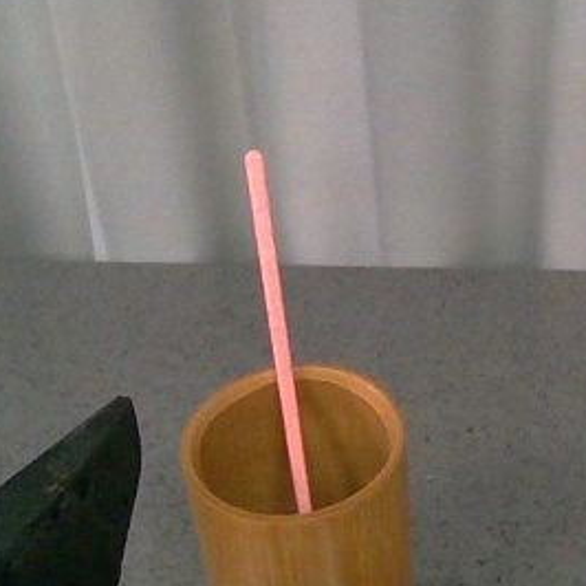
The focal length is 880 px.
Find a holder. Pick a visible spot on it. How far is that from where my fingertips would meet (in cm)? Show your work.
Where the fingertips would meet: at (479, 423), depth: about 10.0 cm
Holder: at (302, 554), depth: about 29.1 cm
Ahead = object depth - fingertip depth = 29.1 - 10.0 = 19.1 cm
Right of the fingertips: about -4.4 cm
Down from the fingertips: about 8.6 cm
Straight-line distance = sqrt(ahead^2 + right^2 + down^2) = sqrt(19.1^2 + (-4.4)^2 + 8.6^2) = 21.4 cm
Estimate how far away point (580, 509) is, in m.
0.46
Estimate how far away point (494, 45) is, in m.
0.60
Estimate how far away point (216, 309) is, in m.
0.62
